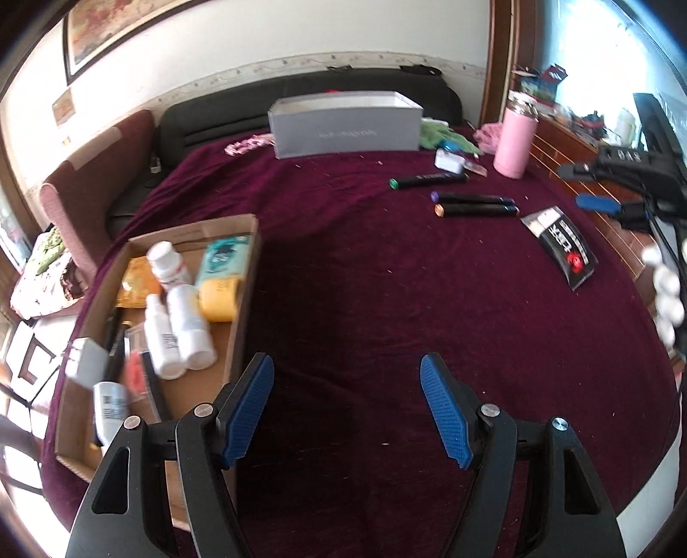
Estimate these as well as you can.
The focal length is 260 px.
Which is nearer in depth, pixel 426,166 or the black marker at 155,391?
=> the black marker at 155,391
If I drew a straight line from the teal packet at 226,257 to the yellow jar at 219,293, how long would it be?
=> It's about 2.5 in.
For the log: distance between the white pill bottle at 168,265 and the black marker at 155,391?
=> I'd say 4.8 in.
